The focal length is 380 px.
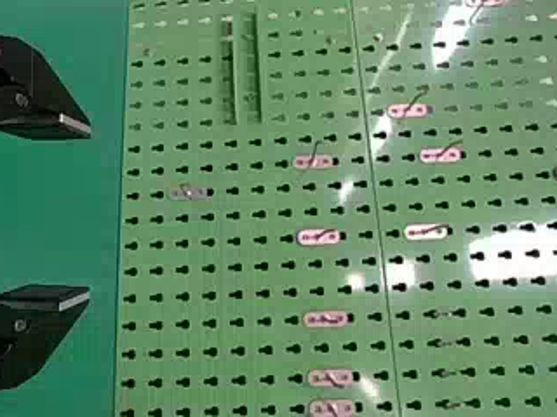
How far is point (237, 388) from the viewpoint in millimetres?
671

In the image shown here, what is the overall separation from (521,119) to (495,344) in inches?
17.98

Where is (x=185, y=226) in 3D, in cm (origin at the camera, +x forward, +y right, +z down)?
(73.7, -18.7, 3.7)

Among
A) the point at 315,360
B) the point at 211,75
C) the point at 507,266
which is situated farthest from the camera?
the point at 211,75

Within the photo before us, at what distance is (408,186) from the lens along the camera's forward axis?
30.34 inches

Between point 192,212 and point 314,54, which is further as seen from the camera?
point 314,54

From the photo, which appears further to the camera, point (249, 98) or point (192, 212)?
point (249, 98)

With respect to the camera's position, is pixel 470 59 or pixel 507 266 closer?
pixel 507 266

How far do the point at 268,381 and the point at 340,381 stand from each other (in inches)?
5.07

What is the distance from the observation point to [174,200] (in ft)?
2.46

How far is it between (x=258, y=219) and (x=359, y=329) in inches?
10.95

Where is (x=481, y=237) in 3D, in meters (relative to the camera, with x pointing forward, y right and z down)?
(0.752, 0.386, 0.055)

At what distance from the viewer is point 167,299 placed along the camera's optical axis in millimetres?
702

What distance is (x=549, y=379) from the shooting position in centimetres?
69.8

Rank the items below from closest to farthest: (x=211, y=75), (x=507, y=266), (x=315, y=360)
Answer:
(x=315, y=360) → (x=507, y=266) → (x=211, y=75)

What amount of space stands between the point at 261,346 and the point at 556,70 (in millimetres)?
835

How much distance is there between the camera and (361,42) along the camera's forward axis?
0.84 meters

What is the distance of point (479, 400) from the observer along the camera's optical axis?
68.6cm

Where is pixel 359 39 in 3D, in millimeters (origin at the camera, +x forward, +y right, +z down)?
(847, 176, -375)

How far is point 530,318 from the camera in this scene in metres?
0.72

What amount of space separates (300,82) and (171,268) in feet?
1.56

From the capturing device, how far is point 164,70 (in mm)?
817

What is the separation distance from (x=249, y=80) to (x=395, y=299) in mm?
539
